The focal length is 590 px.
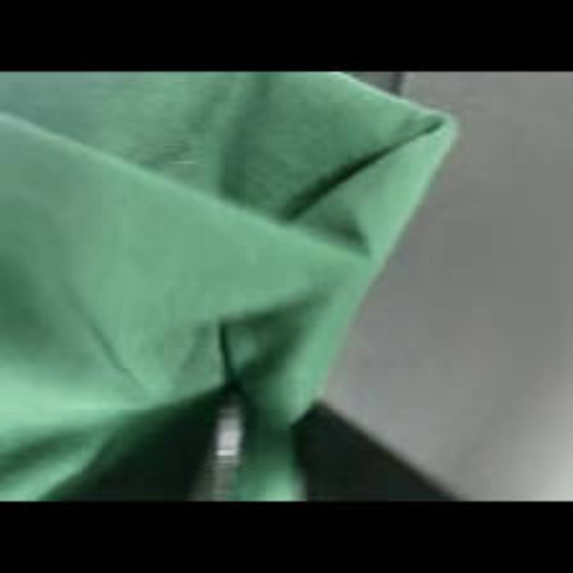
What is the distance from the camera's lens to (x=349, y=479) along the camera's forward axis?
0.106 metres

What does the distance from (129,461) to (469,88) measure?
0.728 feet

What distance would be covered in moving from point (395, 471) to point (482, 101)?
20.5cm

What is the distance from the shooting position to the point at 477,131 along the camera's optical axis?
0.261m

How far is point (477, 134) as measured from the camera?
0.261m

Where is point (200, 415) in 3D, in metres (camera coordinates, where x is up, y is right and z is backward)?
(-0.023, -0.011, -0.138)

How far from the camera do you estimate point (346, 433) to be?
127mm

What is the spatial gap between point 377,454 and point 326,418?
2.0 cm

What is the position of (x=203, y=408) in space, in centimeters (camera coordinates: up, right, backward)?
(-2.2, -1.1, -14.2)

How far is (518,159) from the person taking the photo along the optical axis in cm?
27.3

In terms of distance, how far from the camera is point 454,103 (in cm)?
25.2

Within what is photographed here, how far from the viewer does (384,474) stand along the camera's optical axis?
108mm

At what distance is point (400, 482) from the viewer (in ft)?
0.345

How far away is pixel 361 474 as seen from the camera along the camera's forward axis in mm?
108

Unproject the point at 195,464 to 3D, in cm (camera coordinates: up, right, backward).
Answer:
(-2.8, -1.0, -11.4)
